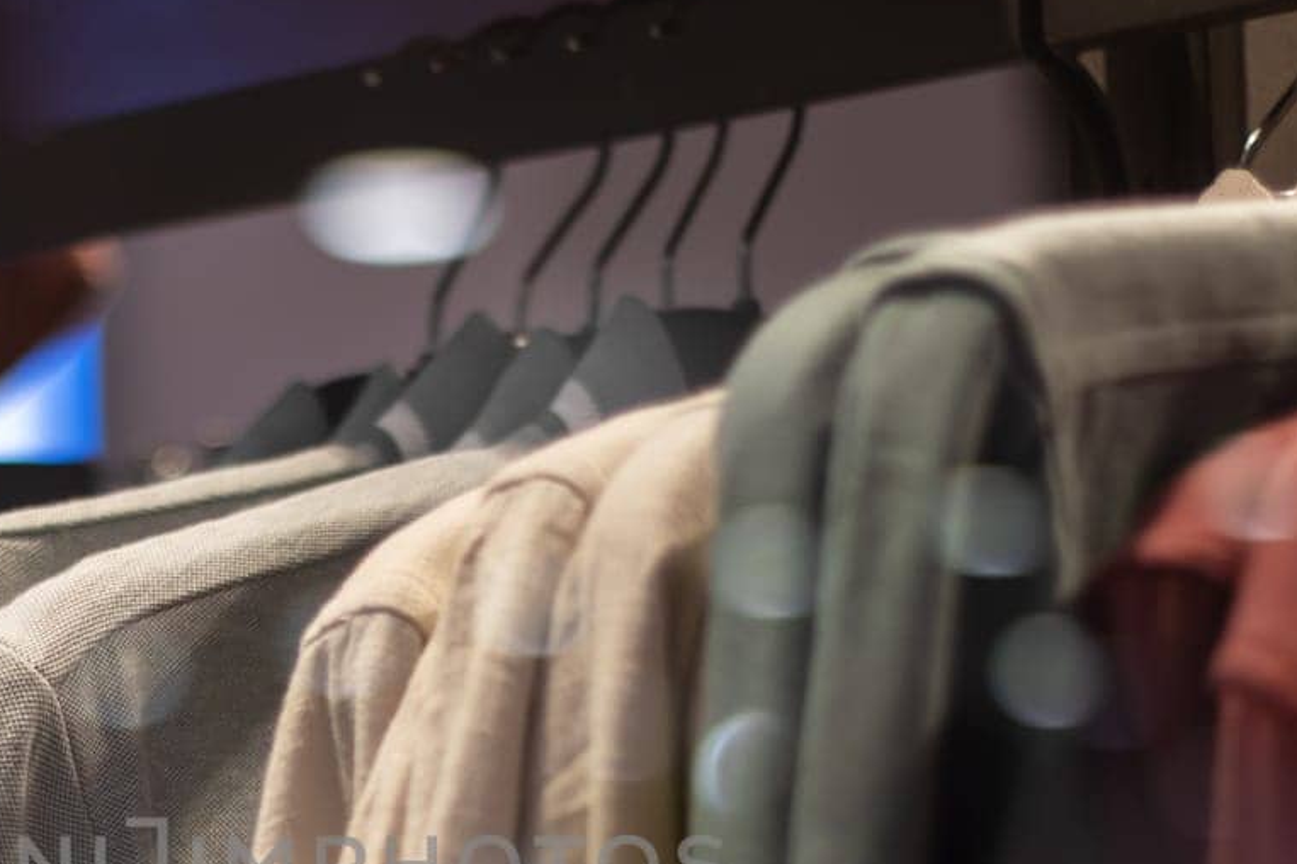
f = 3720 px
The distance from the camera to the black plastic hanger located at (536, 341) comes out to 1.27 m.
